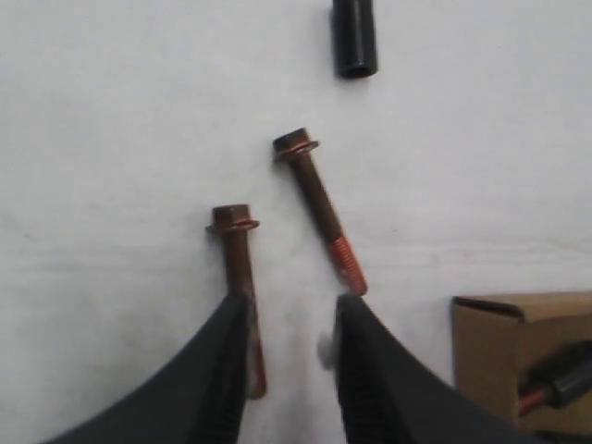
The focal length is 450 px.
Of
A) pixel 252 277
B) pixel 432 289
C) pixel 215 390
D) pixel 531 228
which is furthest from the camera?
pixel 531 228

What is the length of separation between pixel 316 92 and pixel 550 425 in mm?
189

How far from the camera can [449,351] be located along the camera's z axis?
8.07 inches

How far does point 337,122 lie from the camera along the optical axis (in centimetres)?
19.9

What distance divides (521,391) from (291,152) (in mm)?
153

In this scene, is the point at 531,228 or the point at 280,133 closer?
the point at 280,133

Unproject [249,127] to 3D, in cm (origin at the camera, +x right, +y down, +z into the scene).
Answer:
(-2.0, -3.1, 18.5)

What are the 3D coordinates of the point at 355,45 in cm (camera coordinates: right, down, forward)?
(2.4, -6.5, 19.0)

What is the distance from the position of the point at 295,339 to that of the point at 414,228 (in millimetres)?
73

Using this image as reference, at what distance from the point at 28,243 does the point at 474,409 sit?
0.486ft

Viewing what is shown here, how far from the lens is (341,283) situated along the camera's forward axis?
0.628 ft

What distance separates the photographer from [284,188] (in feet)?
0.615

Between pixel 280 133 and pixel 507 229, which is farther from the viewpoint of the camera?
pixel 507 229

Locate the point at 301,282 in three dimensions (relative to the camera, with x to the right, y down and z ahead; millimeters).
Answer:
(1, 33, 186)

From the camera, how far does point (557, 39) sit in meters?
0.247

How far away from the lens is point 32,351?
0.503 ft

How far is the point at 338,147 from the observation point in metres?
0.197

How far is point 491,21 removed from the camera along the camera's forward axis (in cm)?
23.3

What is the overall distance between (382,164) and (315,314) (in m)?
0.073

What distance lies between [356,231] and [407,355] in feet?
0.365

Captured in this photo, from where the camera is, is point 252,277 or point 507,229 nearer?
point 252,277

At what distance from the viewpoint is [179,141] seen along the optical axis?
176 mm

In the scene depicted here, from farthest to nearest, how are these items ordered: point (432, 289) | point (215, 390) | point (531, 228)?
point (531, 228) → point (432, 289) → point (215, 390)
